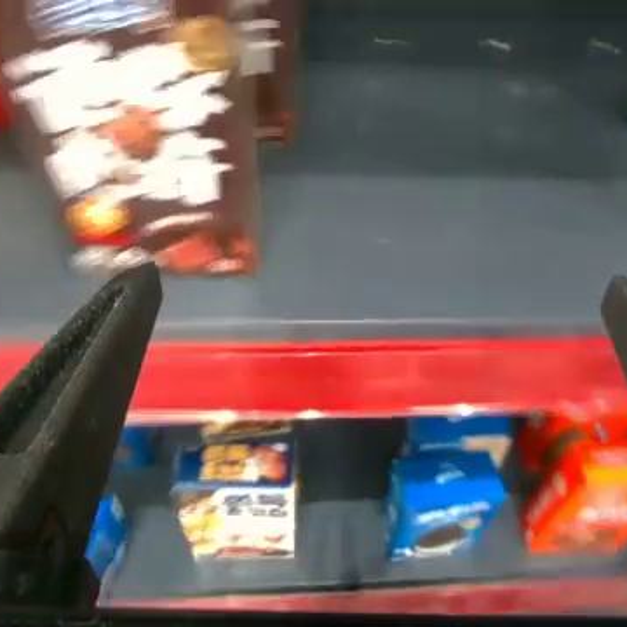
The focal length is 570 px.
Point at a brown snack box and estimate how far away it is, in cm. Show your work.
Location: (133, 101)
Opposite edges: (21, 137), (251, 137)
Span in the image = 251 - 21 = 230 px
Physical span ≈ 9.8 cm
Depth = focal length · physical span / span in the image = 570 · 9.8 / 230 = 24.3 cm
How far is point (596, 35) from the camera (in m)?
0.439
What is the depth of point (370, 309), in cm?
29.0
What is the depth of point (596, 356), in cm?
28.9
